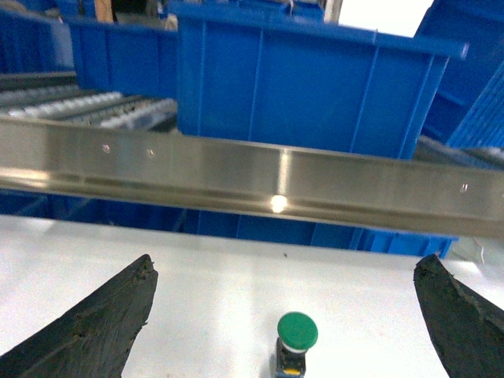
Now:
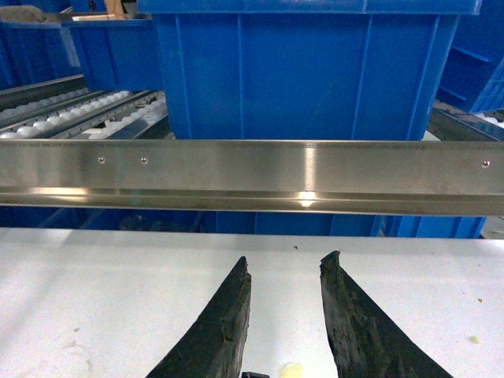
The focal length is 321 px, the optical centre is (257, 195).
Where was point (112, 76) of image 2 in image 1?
[106, 77]
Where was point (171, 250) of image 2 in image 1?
[161, 249]
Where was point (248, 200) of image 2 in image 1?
[247, 203]
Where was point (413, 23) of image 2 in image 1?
[411, 59]
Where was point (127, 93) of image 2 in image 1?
[119, 95]
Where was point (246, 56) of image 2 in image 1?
[263, 68]
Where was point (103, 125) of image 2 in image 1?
[94, 123]
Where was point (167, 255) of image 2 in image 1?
[157, 253]
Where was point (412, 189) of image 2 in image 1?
[398, 206]
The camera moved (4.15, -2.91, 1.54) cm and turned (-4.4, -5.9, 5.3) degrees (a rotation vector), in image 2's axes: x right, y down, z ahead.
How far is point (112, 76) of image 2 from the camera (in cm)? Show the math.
Match in image 1: (106, 77)
Lens distortion: small
With the camera's turn undone = (106, 77) rotated by (4.4, 5.9, -5.3) degrees = (130, 67)
Disparity in x = 130 - 112 = 18 px
Pixels from centre = 130 - 257 = -127 px
Depth = (focal length * move right - pixels from centre * move ahead) / disparity = (321 * 4.15 - (-127) * 1.54) / 18 = (1332.15 - (-195.58)) / 18 = 1527.73 / 18 = 84.9 cm
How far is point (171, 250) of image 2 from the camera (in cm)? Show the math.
Match in image 1: (161, 249)
Lens distortion: small
With the camera's turn undone = (161, 249) rotated by (4.4, 5.9, -5.3) degrees = (201, 230)
Disparity in x = 201 - 171 = 30 px
Pixels from centre = 201 - 257 = -56 px
Depth = (focal length * move right - pixels from centre * move ahead) / disparity = (321 * 4.15 - (-56) * 1.54) / 30 = (1332.15 - (-86.24)) / 30 = 1418.39 / 30 = 47.3 cm
